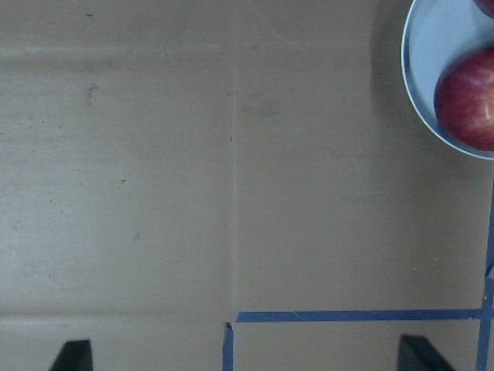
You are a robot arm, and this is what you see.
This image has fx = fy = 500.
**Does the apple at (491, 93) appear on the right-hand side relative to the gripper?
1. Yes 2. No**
1.

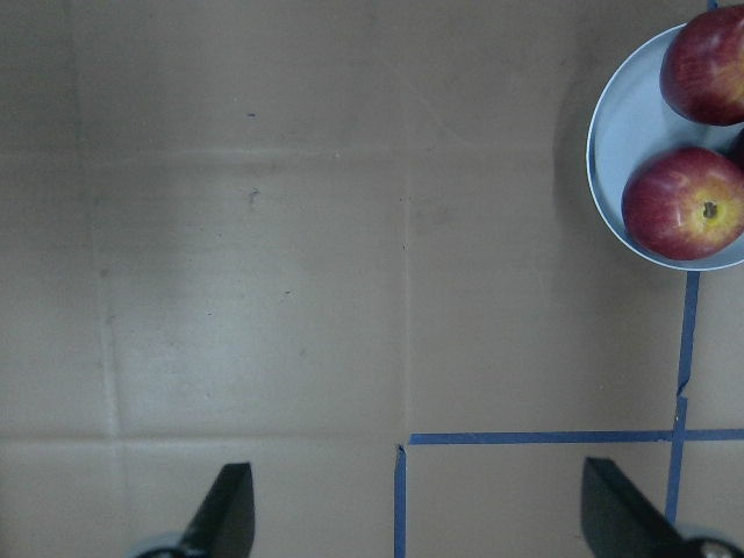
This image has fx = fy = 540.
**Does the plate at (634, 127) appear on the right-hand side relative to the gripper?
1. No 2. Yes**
2.

